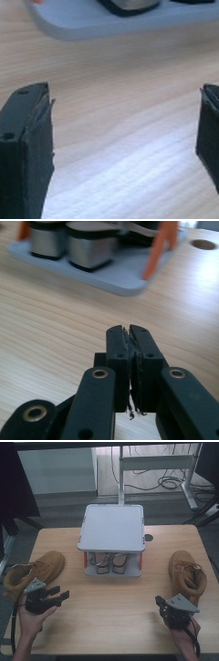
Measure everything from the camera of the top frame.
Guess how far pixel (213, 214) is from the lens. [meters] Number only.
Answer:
0.198
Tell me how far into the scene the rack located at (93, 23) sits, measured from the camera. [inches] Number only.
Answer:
10.1
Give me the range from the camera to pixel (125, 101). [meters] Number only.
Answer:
0.233
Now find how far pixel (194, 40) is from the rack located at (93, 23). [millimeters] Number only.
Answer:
92
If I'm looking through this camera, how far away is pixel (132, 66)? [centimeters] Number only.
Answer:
25.5
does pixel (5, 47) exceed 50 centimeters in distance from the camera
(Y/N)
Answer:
N
